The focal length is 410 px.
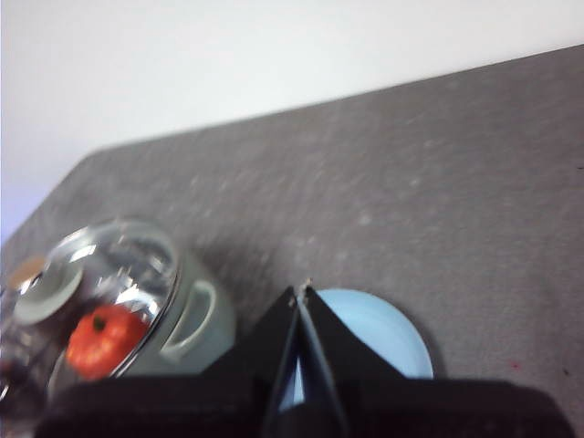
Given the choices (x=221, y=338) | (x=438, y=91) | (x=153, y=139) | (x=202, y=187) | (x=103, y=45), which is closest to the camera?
(x=221, y=338)

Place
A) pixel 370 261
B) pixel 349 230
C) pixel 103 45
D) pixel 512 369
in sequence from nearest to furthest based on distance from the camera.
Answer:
pixel 512 369 < pixel 370 261 < pixel 349 230 < pixel 103 45

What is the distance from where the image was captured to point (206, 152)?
2.708 feet

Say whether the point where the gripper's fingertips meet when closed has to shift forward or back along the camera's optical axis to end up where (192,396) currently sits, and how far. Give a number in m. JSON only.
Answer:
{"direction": "back", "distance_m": 0.080}

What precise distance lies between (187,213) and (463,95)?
483 millimetres

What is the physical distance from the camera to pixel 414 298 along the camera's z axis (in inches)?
16.87

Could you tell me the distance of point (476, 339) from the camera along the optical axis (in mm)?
377

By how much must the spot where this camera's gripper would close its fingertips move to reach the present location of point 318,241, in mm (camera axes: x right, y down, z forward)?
(26, 5, 403)

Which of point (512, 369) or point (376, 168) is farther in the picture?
point (376, 168)

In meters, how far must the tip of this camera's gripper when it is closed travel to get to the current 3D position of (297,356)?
0.020

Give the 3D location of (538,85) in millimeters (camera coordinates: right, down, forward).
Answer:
(345, -191, 595)

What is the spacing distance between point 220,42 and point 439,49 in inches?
15.37

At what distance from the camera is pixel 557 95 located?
56.5 centimetres

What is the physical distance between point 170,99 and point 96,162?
0.264 metres

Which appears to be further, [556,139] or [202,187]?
[202,187]

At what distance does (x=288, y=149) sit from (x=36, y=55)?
0.607 m

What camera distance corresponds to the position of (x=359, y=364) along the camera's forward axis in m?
0.083

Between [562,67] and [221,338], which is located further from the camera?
[562,67]

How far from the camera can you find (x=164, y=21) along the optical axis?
2.499ft

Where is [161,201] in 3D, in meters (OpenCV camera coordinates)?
(-0.252, -0.030, 0.752)

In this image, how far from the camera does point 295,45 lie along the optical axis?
0.740m

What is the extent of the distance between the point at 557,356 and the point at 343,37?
0.579 m

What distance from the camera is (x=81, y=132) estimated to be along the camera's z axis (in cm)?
102.2

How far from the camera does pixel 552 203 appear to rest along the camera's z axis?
0.448m

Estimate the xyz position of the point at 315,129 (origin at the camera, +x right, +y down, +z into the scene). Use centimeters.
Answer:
(2.9, -15.9, 73.8)

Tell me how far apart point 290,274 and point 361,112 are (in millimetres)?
348

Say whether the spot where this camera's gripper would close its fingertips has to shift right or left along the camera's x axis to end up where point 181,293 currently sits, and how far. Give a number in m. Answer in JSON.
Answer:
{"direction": "left", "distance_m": 0.107}
